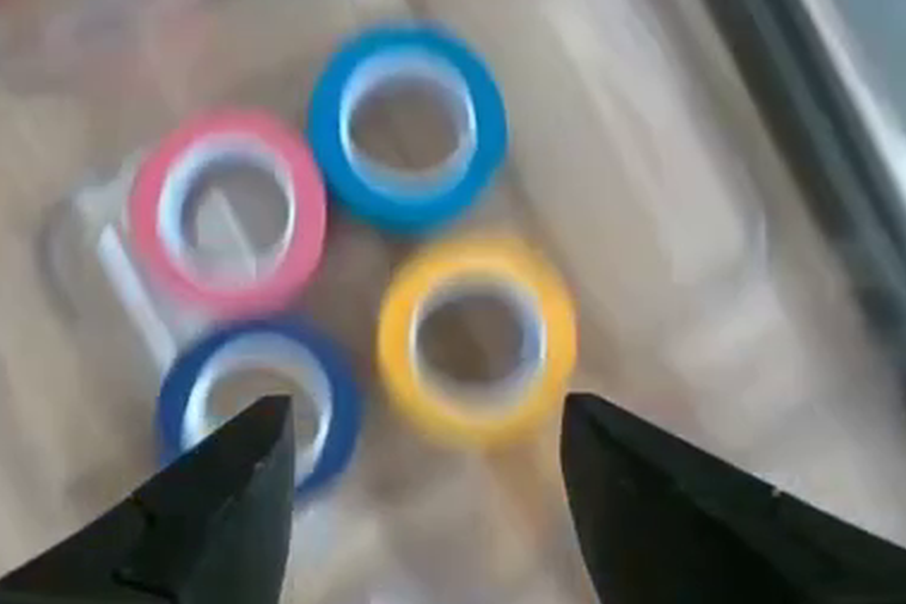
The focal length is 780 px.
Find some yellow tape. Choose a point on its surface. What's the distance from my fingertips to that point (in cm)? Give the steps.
Where the fingertips would meet: at (438, 422), depth ~ 10.9 cm
Yellow tape: at (464, 421), depth ~ 23.7 cm
Ahead = object depth - fingertip depth = 23.7 - 10.9 = 12.8 cm
Right of the fingertips ~ 2.0 cm
Down from the fingertips ~ 2.1 cm
Straight-line distance = sqrt(ahead**2 + right**2 + down**2) = sqrt(12.8**2 + 2.0**2 + 2.1**2) = 13.1 cm
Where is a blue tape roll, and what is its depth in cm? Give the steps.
Location: (407, 204)
Edges: (356, 214), (458, 39)
Apparent span = sqrt((458 - 356)**2 + (214 - 39)**2) = 203 px
True span ~ 6.4 cm
Depth = focal length * true span / apparent span = 780 * 6.4 / 203 = 24.6 cm
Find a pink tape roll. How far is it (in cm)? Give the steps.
Location: (225, 137)
Edges: (228, 111), (228, 316)
Apparent span = 316 - 111 = 205 px
True span ~ 6.4 cm
Depth = focal length * true span / apparent span = 780 * 6.4 / 205 = 24.4 cm
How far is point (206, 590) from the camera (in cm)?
6.5
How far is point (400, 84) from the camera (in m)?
0.25
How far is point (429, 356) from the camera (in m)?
0.27
